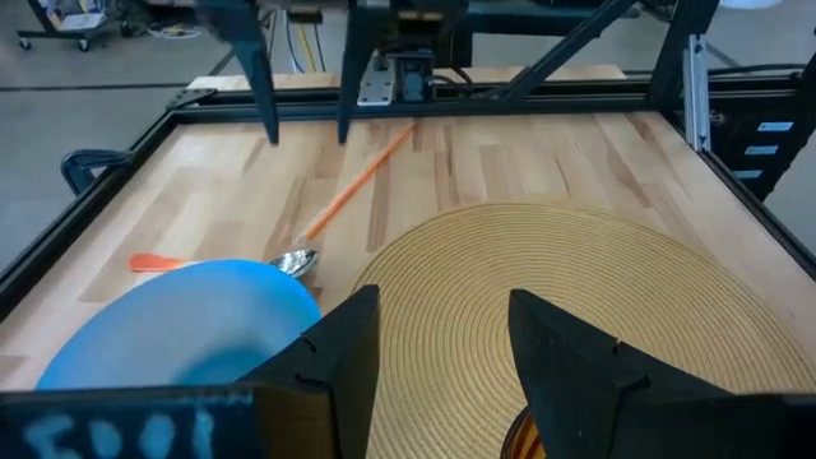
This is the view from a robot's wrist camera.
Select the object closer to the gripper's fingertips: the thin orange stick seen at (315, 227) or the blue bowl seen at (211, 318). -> blue bowl
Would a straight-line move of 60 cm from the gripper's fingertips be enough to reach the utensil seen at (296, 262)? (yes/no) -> yes
